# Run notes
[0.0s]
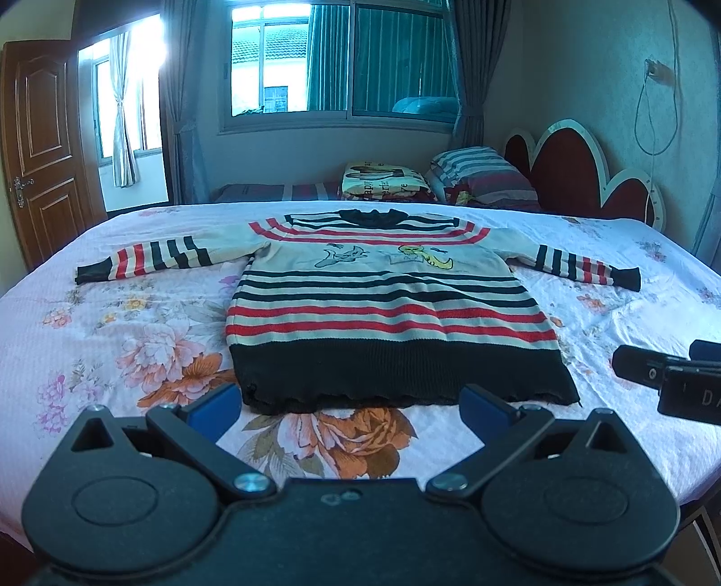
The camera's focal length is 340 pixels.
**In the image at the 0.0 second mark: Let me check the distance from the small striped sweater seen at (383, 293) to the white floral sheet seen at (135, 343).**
I get 0.33 m.

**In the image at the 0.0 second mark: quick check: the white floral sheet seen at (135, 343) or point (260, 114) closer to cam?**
The white floral sheet seen at (135, 343) sits closer.

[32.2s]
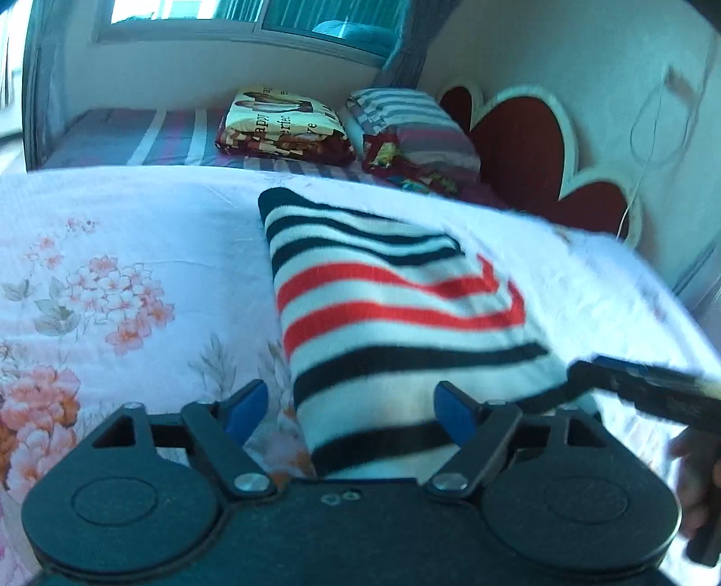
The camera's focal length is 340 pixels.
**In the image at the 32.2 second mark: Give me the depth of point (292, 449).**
It's about 0.16 m away.

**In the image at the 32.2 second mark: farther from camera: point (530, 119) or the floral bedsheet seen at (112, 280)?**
Point (530, 119) is deeper.

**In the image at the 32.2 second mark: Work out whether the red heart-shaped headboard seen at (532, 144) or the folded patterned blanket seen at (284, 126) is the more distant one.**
Farther: the red heart-shaped headboard

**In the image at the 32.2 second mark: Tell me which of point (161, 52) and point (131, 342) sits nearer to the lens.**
Point (131, 342), it seems.

